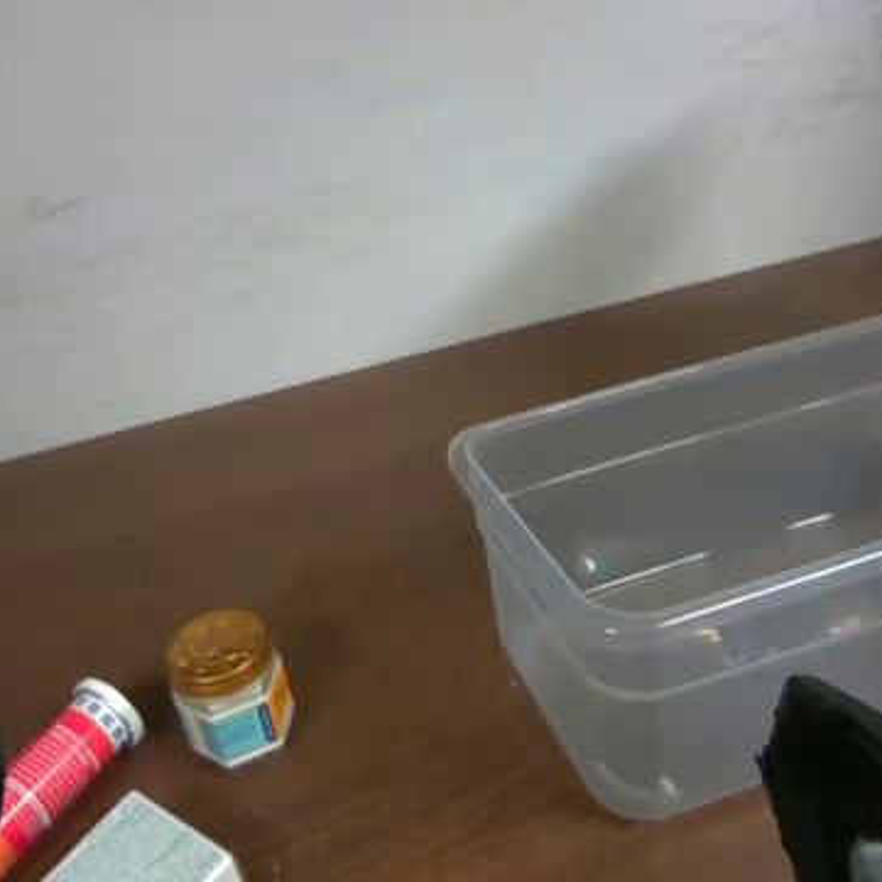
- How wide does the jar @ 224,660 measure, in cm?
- 4.1 cm
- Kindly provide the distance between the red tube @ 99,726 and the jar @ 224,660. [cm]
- 6.1 cm
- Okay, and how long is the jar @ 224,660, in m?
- 0.059 m
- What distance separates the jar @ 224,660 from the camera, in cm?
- 29.5 cm
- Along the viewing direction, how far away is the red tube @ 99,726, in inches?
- 12.1 in
